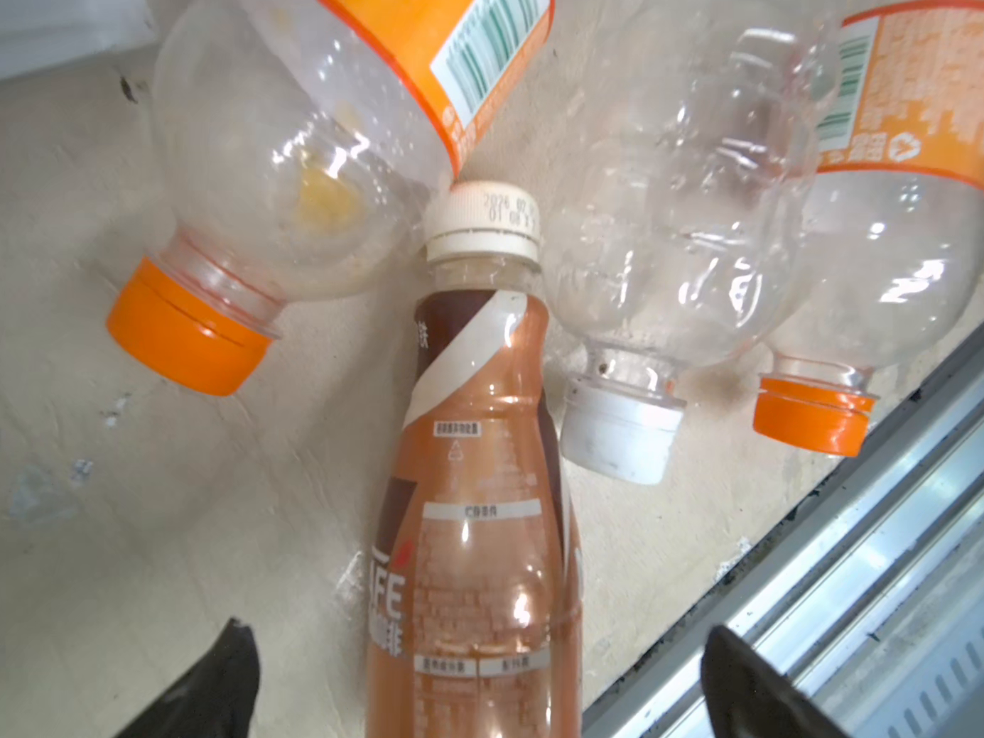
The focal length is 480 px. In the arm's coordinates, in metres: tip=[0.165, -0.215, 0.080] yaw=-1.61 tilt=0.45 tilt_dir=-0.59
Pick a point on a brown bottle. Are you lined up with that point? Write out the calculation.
Brown bottle: at (473, 552)
Going straight down, the gripper lands at: (472, 615)
Offset right in the picture ≈ 0.001 m
Offset up in the picture ≈ 0.011 m
Picture right, in the arm's axes = (cos(yaw), sin(yaw)) = (cos(-1.61), sin(-1.61)) = (-0.039, -0.999)
Picture up, in the arm's axes = (-sin(yaw), cos(yaw)) = (0.999, -0.039)
Move = offset right * picture right + offset up * picture up = 0.001 * (-0.039, -0.999) + 0.011 * (0.999, -0.039) = (0.011, -0.001) m
Target = tip + move = (0.165, -0.215) + (0.011, -0.001) = (0.176, -0.216) m
Length of the move = sqrt(0.011^2 + (-0.001)^2) = 0.011 m
Lined up (within 0.02 m)? 0.011 < 0.02, so yes
